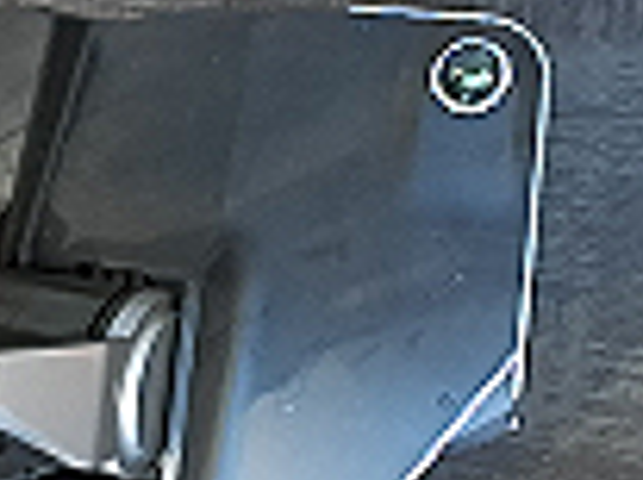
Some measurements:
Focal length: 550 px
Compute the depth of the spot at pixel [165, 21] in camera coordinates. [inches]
20.5
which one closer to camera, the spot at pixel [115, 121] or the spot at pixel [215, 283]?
spot at pixel [215, 283]
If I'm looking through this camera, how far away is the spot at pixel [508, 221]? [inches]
15.4
